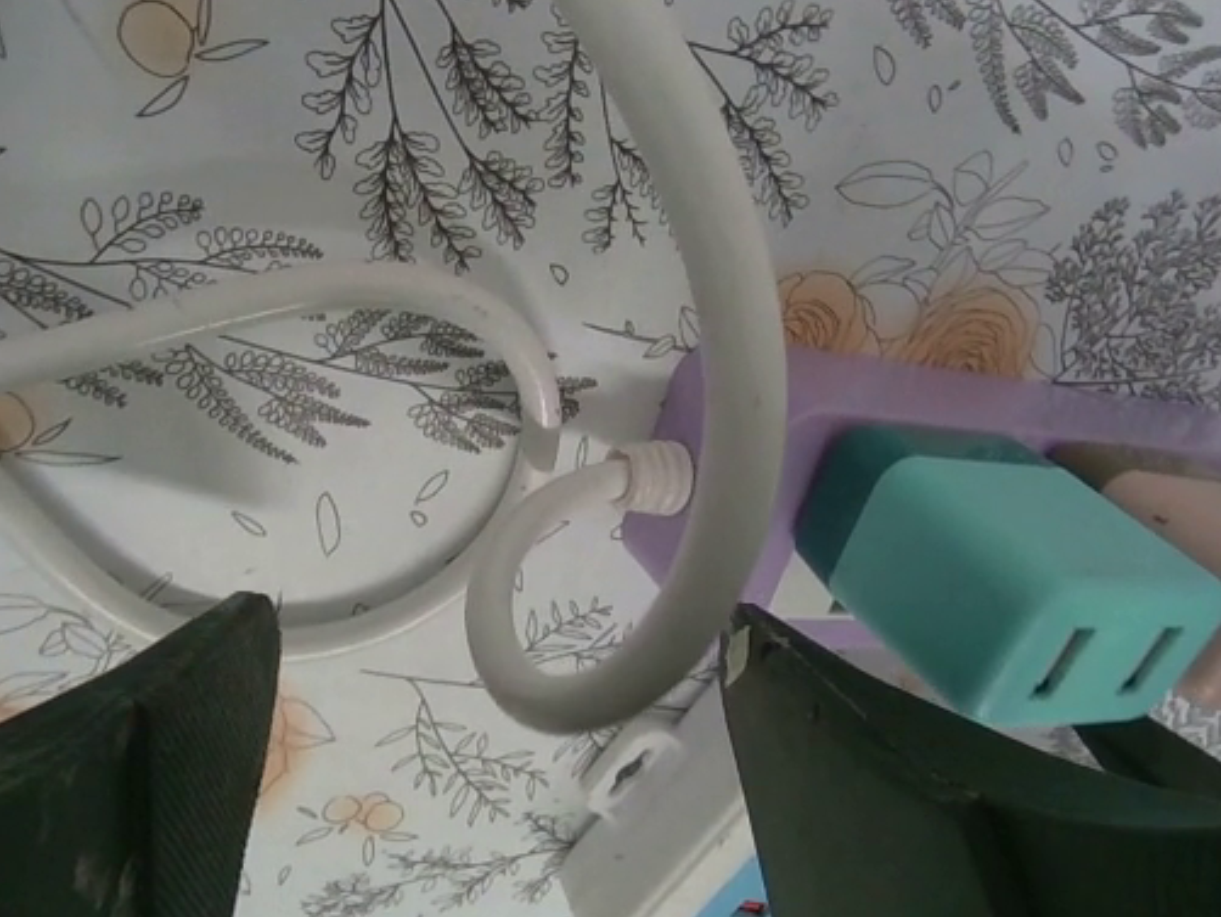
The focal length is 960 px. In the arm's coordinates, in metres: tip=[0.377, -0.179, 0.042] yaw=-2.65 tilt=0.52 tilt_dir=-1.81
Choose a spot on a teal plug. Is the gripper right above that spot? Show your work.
Teal plug: at (991, 567)
Spot straight below the gripper: (435, 521)
Gap right in the image: about 0.058 m
Gap up in the image: about 0.018 m, after correcting for the viewing angle (in raw pixels, the point is below the landing spot)
Image right, in the arm's axes = (cos(yaw), sin(yaw)) = (cos(-2.65), sin(-2.65)) = (-0.882, -0.472)
Image up, in the arm's axes = (-sin(yaw), cos(yaw)) = (0.472, -0.882)
Move = gap right * image right + gap up * image up = 0.058 * (-0.882, -0.472) + 0.018 * (0.472, -0.882) = (-0.043, -0.043) m
New position = tip + move = (0.377, -0.179) + (-0.043, -0.043) = (0.334, -0.222) m
Length of the move = sqrt((-0.043)^2 + (-0.043)^2) = 0.061 m
Lined up (within 0.02 m)? 0.061 >= 0.02, so no
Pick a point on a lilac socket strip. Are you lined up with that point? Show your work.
Lilac socket strip: at (833, 390)
Spot straight below the gripper: (435, 521)
Gap right in the image: about 0.064 m
Gap up in the image: about 0.027 m
Image right, in the arm's axes = (cos(yaw), sin(yaw)) = (cos(-2.65), sin(-2.65)) = (-0.882, -0.472)
Image up, in the arm's axes = (-sin(yaw), cos(yaw)) = (0.472, -0.882)
Move = gap right * image right + gap up * image up = 0.064 * (-0.882, -0.472) + 0.027 * (0.472, -0.882) = (-0.044, -0.054) m
New position = tip + move = (0.377, -0.179) + (-0.044, -0.054) = (0.333, -0.233) m
Length of the move = sqrt((-0.044)^2 + (-0.054)^2) = 0.070 m
Lined up (within 0.02 m)? 0.070 >= 0.02, so no
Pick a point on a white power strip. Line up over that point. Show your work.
White power strip: at (667, 893)
Spot straight below the gripper: (435, 521)
Gap right in the image: about 0.042 m
Gap up in the image: about -0.088 m
Image right, in the arm's axes = (cos(yaw), sin(yaw)) = (cos(-2.65), sin(-2.65)) = (-0.882, -0.472)
Image up, in the arm's axes = (-sin(yaw), cos(yaw)) = (0.472, -0.882)
Move = gap right * image right + gap up * image up = 0.042 * (-0.882, -0.472) + (-0.088) * (0.472, -0.882) = (-0.079, 0.058) m
New position = tip + move = (0.377, -0.179) + (-0.079, 0.058) = (0.298, -0.121) m
Length of the move = sqrt((-0.079)^2 + 0.058^2) = 0.098 m
Lined up before the move (within 0.02 m)? 0.098 >= 0.02, so no
